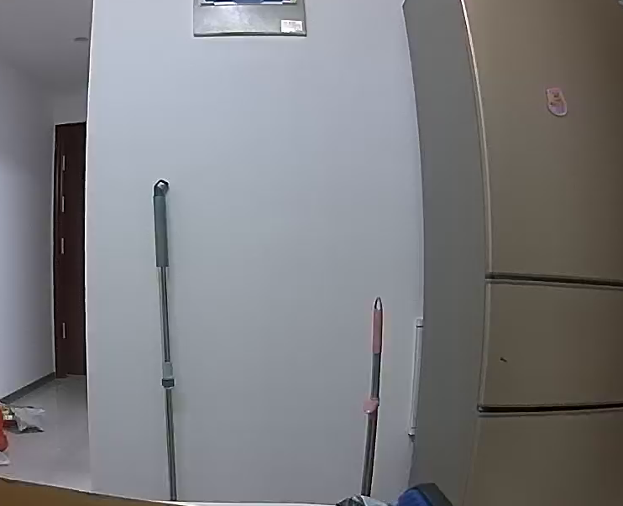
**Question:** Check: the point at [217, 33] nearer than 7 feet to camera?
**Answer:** yes

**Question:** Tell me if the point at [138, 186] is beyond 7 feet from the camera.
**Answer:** no

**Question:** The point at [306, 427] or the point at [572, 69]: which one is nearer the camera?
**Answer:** It's the point at [572, 69].

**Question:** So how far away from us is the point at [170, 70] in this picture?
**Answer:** 4.6 feet or so.

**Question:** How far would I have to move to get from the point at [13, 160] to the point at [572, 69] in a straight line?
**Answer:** Close to 11.4 feet.

